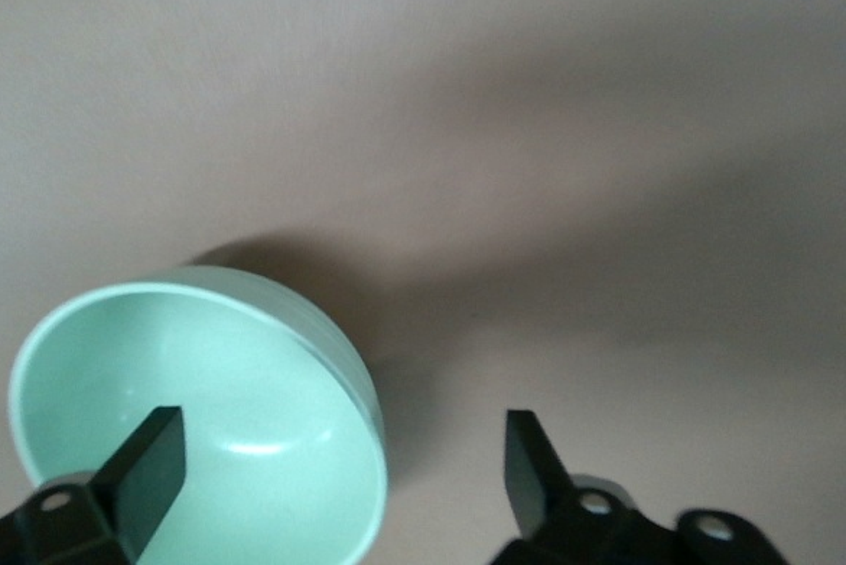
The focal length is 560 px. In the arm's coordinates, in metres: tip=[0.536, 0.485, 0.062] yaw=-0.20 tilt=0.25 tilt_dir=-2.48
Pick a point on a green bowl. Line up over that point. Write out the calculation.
Green bowl: pixel (286, 481)
Spot straight below the gripper: (358, 402)
Offset right in the image ~ -0.037 m
Offset up in the image ~ -0.063 m
Image right, in the arm's axes = (cos(yaw), sin(yaw)) = (cos(-0.20), sin(-0.20)) = (0.980, -0.199)
Image up, in the arm's axes = (-sin(yaw), cos(yaw)) = (0.199, 0.980)
Move = offset right * image right + offset up * image up = -0.037 * (0.980, -0.199) + (-0.063) * (0.199, 0.980) = (-0.049, -0.054) m
Goal = tip + move = (0.536, 0.485) + (-0.049, -0.054) = (0.487, 0.431) m
Length of the move = sqrt((-0.049)**2 + (-0.054)**2) = 0.073 m
Lined up already (within 0.02 m)? 0.073 >= 0.02, so no
